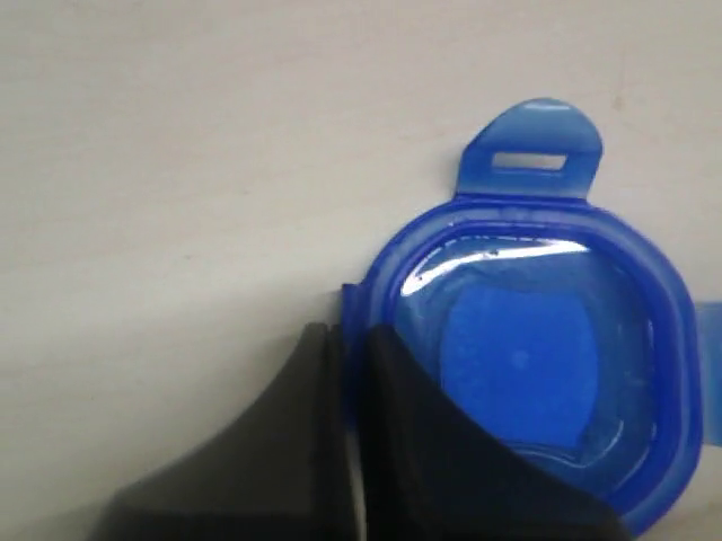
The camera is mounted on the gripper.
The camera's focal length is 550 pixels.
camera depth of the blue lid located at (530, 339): 13.2 centimetres.
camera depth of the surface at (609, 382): 13.2 centimetres.
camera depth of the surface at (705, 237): 14.5 centimetres.
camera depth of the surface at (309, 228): 14.1 centimetres.
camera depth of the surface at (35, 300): 13.6 centimetres.
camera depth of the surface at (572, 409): 13.0 centimetres.
